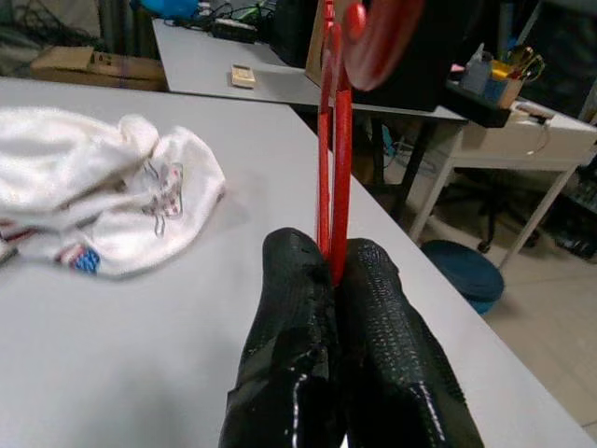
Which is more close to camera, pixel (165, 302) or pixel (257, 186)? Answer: Pixel (165, 302) sits closer.
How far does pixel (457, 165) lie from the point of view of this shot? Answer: 0.990 m from the camera.
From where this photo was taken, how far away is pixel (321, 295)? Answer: Roughly 0.067 m from the viewpoint.
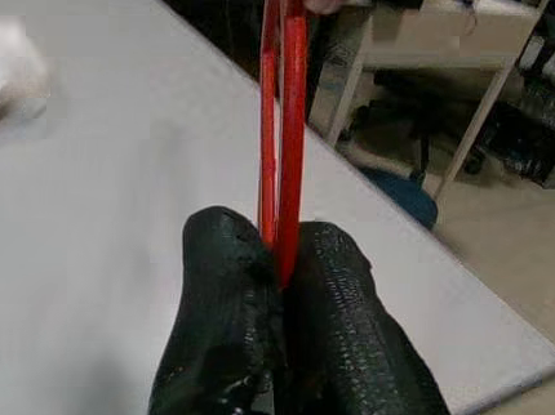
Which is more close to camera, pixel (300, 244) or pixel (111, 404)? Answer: Pixel (300, 244) sits closer.
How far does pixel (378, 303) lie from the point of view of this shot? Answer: 0.075 m from the camera.
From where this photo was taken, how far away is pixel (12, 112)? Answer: Roughly 0.372 m from the viewpoint.
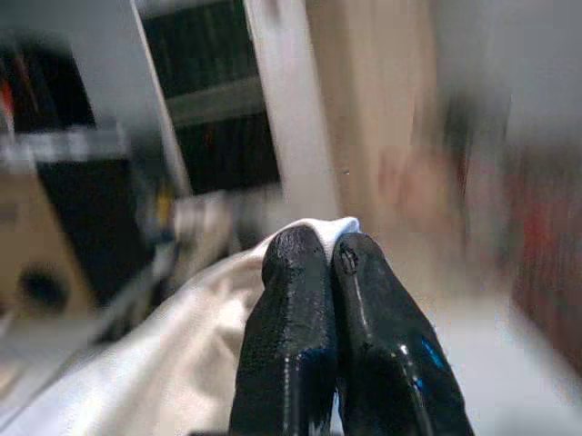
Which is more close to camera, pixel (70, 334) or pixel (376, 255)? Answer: Pixel (376, 255) sits closer.
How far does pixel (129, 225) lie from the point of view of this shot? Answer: 0.915 m from the camera.
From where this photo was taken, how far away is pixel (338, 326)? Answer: Roughly 0.066 m from the viewpoint.
